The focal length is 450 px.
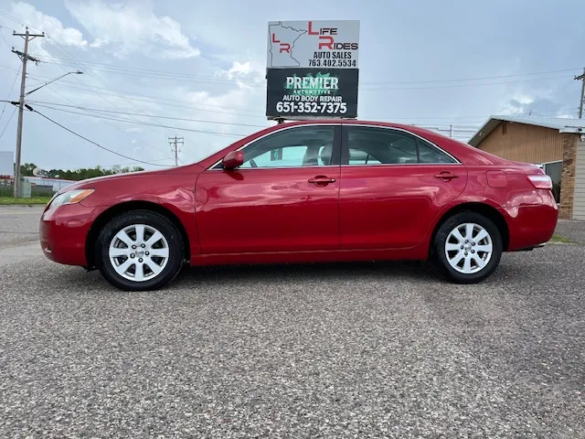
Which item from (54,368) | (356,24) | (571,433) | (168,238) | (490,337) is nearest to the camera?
(571,433)

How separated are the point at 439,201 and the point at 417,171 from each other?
35 centimetres

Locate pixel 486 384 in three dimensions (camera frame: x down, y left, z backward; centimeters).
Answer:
(81, -95, -222)

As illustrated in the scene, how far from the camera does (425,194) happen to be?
4258mm

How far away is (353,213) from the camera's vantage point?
418 cm

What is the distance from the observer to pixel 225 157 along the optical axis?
4.13m

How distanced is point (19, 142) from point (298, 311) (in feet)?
113

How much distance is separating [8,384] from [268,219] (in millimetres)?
2339

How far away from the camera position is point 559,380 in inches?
90.1

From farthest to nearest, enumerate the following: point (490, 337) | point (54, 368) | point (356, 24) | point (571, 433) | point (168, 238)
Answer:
point (356, 24) → point (168, 238) → point (490, 337) → point (54, 368) → point (571, 433)

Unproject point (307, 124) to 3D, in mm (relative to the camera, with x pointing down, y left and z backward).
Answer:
(-913, -146, -4371)

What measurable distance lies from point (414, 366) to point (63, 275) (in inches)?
152

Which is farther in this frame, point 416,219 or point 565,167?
point 565,167

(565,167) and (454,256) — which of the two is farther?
(565,167)

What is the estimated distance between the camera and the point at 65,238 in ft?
12.9

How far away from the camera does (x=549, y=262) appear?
18.1 ft

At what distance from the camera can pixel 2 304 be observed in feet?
12.0

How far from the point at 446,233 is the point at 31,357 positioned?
3.47 meters

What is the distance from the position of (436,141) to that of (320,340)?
2599mm

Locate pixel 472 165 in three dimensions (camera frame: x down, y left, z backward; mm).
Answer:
(-529, -1745, -4402)

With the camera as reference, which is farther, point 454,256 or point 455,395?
point 454,256

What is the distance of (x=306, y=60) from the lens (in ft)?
47.1

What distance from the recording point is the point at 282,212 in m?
4.09
